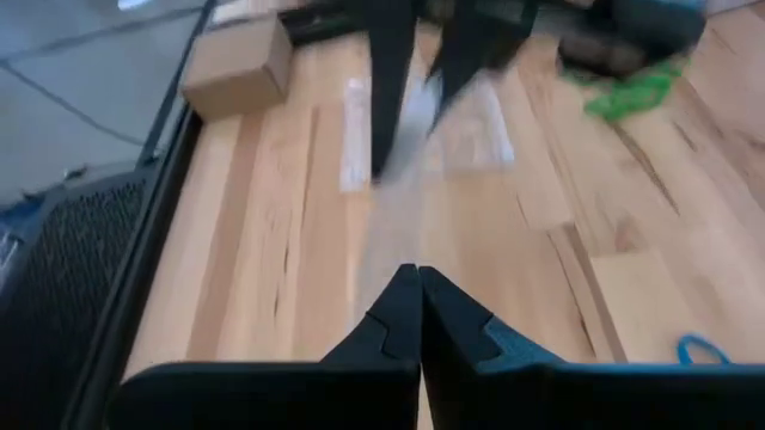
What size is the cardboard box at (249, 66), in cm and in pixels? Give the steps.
Real size ≈ 12.6 cm
Edges: (183, 82), (291, 56)
Size in pixels = sqrt((291 - 183)^2 + (82 - 56)^2) = 111 px
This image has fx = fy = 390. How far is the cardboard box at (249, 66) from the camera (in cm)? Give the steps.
Distance from the camera = focal length * real size / size in pixels = 390 * 12.6 / 111 = 44.3 cm
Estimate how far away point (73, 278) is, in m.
0.573
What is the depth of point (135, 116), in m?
1.867
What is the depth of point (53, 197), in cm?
69.5
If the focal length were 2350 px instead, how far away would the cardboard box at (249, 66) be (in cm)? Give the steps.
Distance from the camera = focal length * real size / size in pixels = 2350 * 12.6 / 111 = 266.8 cm
